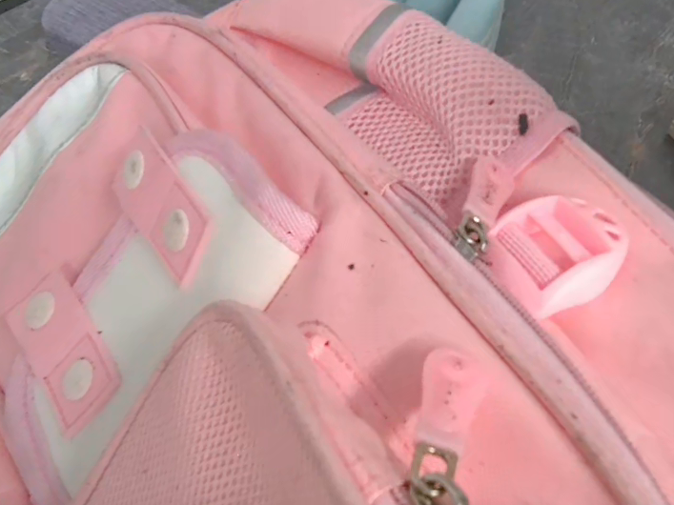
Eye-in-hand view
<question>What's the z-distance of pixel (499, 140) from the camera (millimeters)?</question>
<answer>The depth is 206 mm.</answer>
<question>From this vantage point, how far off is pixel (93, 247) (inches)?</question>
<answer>It's about 9.5 in away.</answer>
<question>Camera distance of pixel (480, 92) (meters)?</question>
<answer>About 0.219 m.</answer>
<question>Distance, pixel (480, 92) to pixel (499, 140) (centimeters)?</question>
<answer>Somewhere around 2.1 cm.</answer>
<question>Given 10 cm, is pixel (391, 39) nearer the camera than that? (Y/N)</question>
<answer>N.</answer>
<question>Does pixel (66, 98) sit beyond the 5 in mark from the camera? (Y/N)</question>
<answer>Y.</answer>
